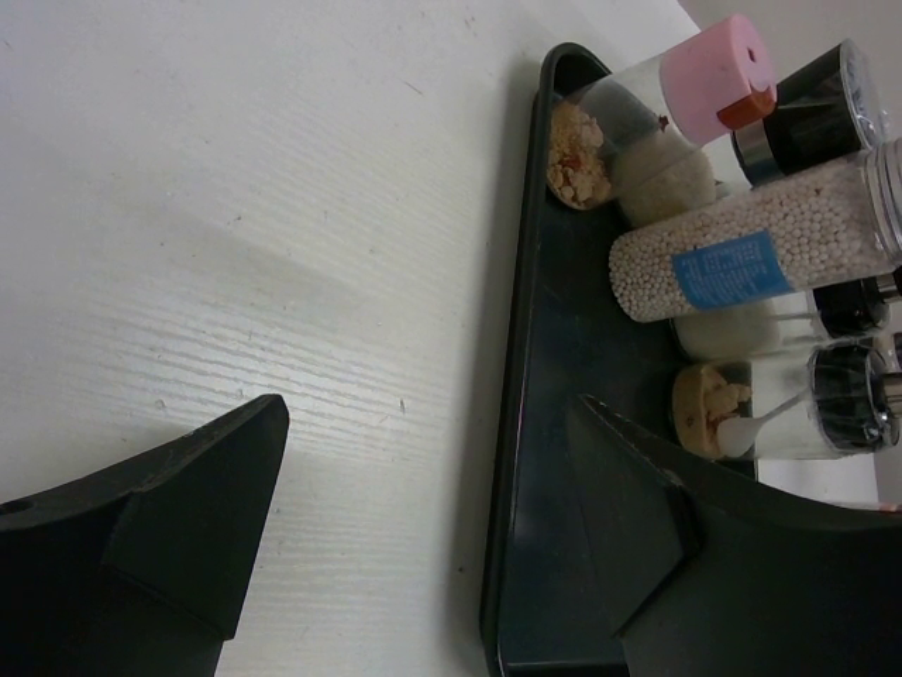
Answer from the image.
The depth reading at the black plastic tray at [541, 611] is 25.5 cm.
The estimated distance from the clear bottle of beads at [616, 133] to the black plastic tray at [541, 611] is 23.7 cm.
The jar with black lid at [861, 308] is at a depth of 30.5 cm.
